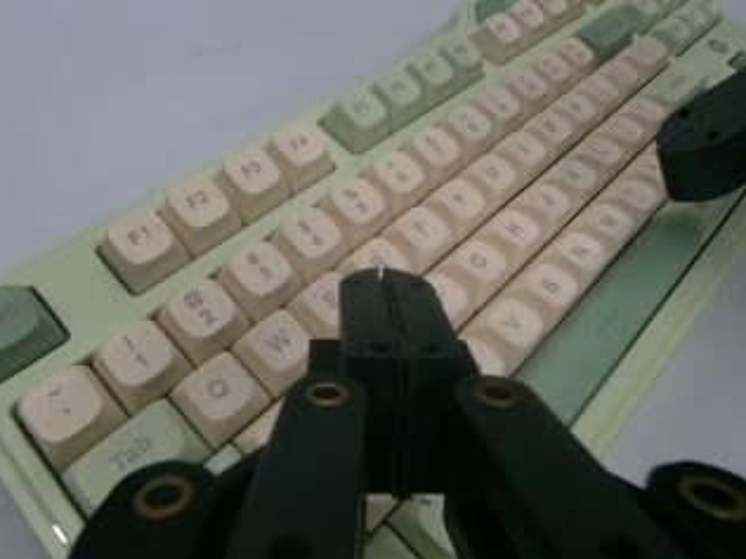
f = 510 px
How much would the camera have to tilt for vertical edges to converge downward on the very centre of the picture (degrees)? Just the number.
35

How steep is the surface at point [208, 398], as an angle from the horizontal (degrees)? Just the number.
5

